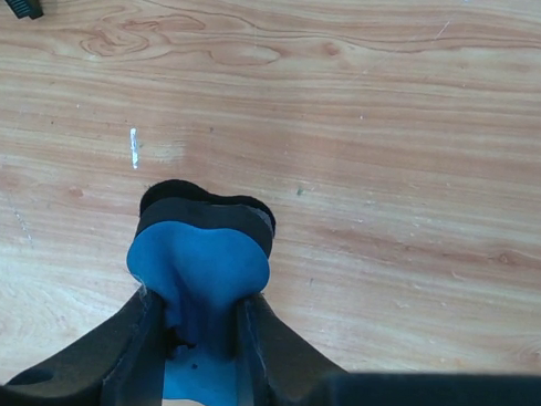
Query: Which of the two, the spot at (250, 292) or the spot at (27, 190), is further from the camera?
Result: spot at (27, 190)
Query: Is it the blue eraser near (200, 267) or the spot at (137, 166) that's farther from the camera?
Result: spot at (137, 166)
Query: How much farther from the camera is the spot at (47, 116) than the spot at (104, 401) (cm)?
Result: 23.9
Query: i need the depth for the spot at (347, 180)
(in cm)
Result: 29.1
Query: I'm checking: the spot at (282, 77) further than 20 cm from the camera? True or false?
Result: true
